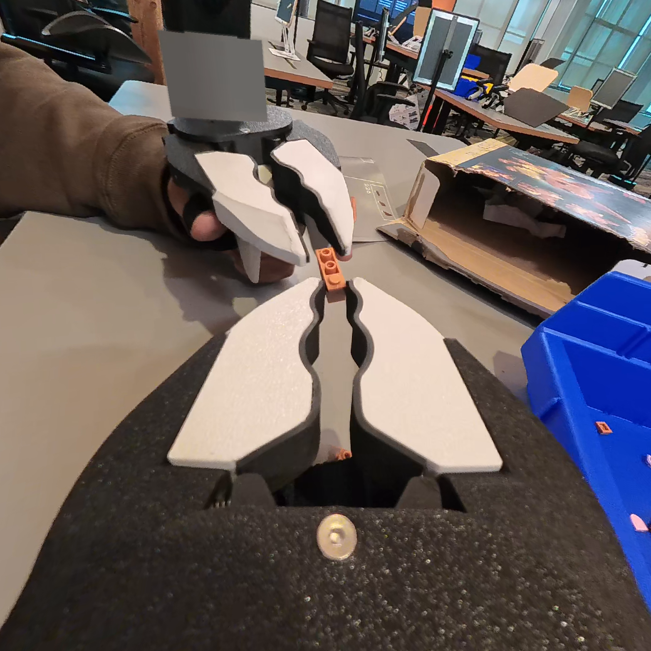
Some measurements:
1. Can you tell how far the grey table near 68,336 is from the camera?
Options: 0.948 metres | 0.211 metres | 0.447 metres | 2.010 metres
0.211 metres
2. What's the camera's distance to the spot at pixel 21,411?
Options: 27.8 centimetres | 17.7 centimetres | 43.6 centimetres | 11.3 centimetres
17.7 centimetres
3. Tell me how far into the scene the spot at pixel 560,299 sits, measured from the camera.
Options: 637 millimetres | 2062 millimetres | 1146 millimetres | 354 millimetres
354 millimetres
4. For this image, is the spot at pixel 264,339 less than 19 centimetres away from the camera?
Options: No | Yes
Yes
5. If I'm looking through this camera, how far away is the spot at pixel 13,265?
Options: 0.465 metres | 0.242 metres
0.242 metres
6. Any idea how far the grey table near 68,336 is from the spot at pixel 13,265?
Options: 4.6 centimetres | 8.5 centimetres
8.5 centimetres
